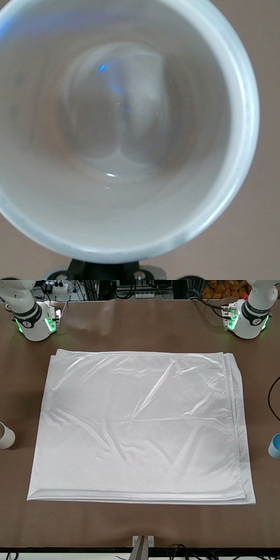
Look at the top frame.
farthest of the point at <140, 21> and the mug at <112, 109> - the mug at <112, 109>
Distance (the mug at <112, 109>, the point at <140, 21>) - 6.6 centimeters
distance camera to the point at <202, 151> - 12.2 centimeters
